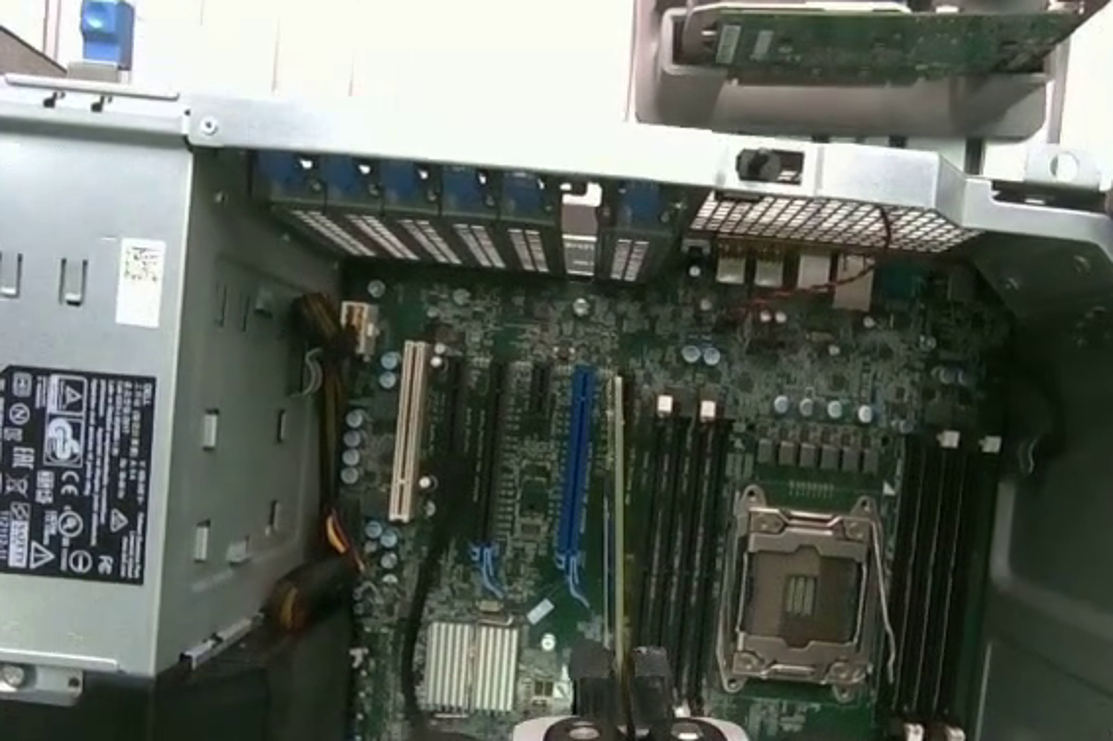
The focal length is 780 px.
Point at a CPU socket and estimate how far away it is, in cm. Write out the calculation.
Location: (803, 584)
Edges: (793, 681), (811, 513)
Apparent size = √((811 − 793)² + (681 − 513)²) = 169 px
Actual size ≈ 8.3 cm
Depth = focal length × actual size / apparent size = 780 × 8.3 / 169 = 38.3 cm
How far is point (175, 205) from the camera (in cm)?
23.3
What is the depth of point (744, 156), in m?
0.23
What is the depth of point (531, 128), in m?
0.23
